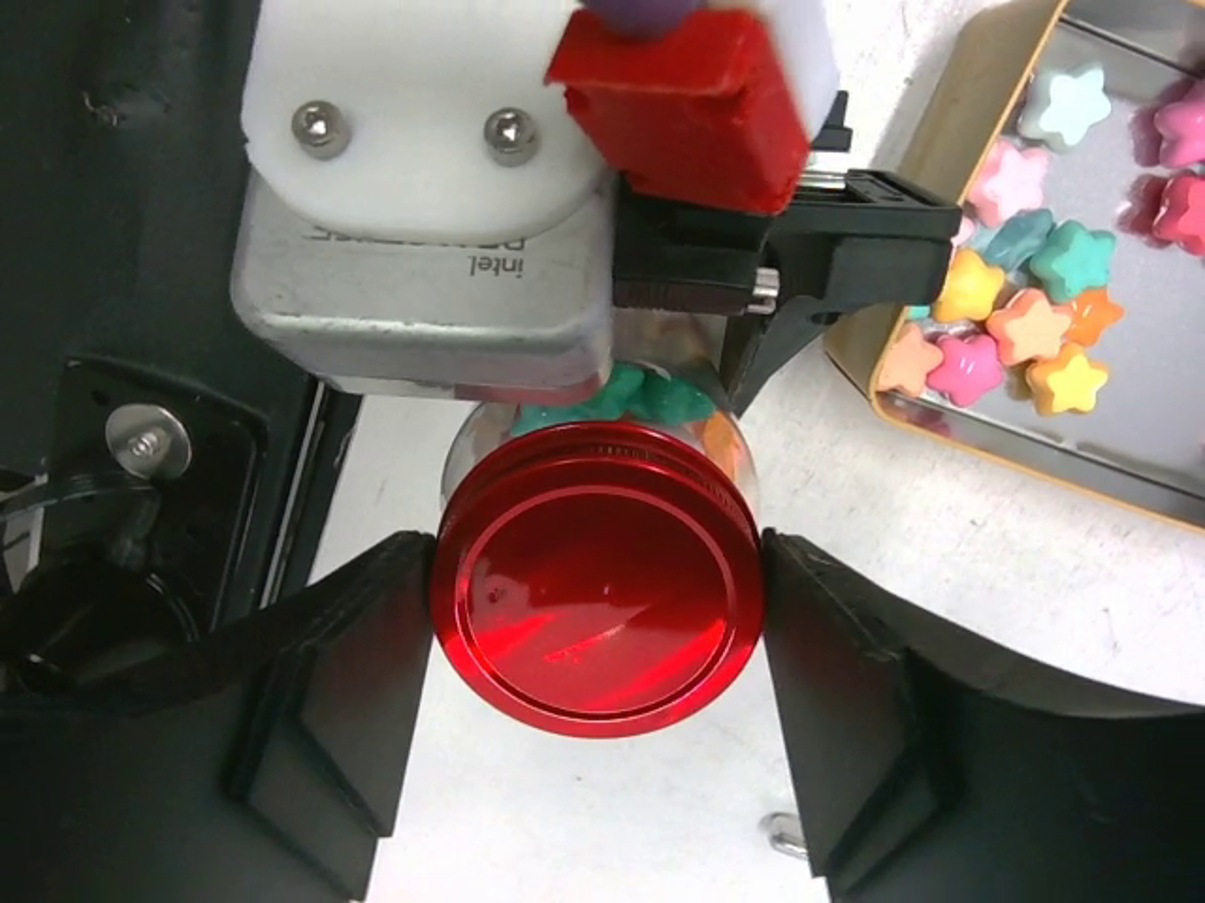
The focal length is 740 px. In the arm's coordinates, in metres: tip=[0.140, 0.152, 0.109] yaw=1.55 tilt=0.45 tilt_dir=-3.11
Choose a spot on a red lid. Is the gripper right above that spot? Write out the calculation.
Red lid: pixel (595, 582)
Spot straight below the gripper: (584, 542)
Gap right in the picture ≈ 0.003 m
Gap up in the picture ≈ 0.003 m
Picture right, in the arm's axes = (cos(yaw), sin(yaw)) = (cos(1.55), sin(1.55)) = (0.021, 1.000)
Picture up, in the arm's axes = (-sin(yaw), cos(yaw)) = (-1.000, 0.021)
Move = gap right × picture right + gap up × picture up = 0.003 × (0.021, 1.000) + 0.003 × (-1.000, 0.021) = (-0.003, 0.003) m
Target = tip + move = (0.140, 0.152) + (-0.003, 0.003) = (0.137, 0.155) m
Distance to move = √((-0.003)² + 0.003²) = 0.004 m
Lined up (within 0.02 m)? 0.004 < 0.02, so yes
